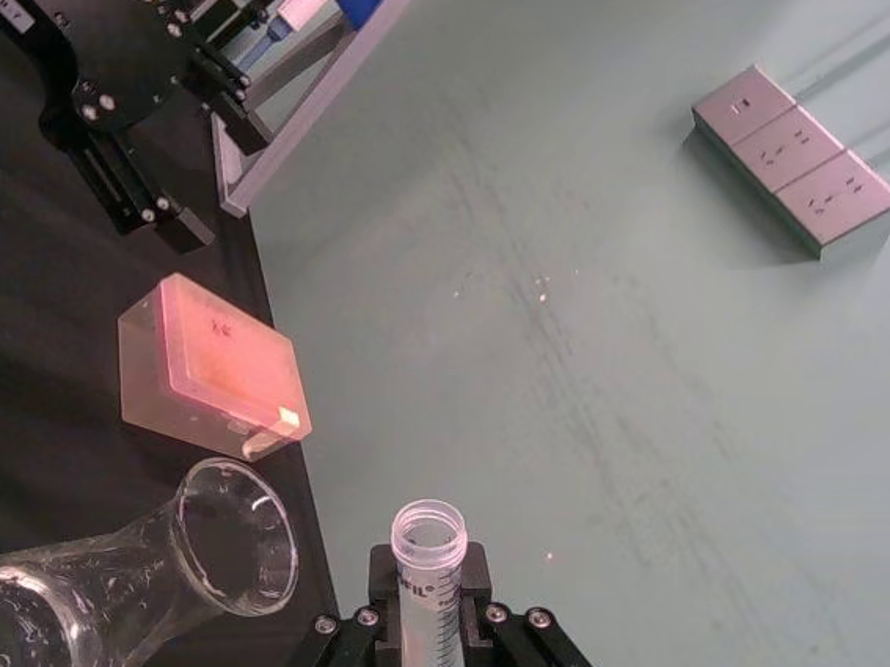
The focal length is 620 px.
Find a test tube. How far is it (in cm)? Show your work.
Location: (427, 529)
Opposite edges: (399, 594), (459, 594)
Apparent size = 459 − 399 = 60 px
True size ≈ 1.4 cm
Depth = focal length × true size / apparent size = 620 × 1.4 / 60 = 14.5 cm
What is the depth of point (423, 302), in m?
0.942
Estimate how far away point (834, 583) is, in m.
0.582
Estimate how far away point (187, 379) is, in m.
0.348
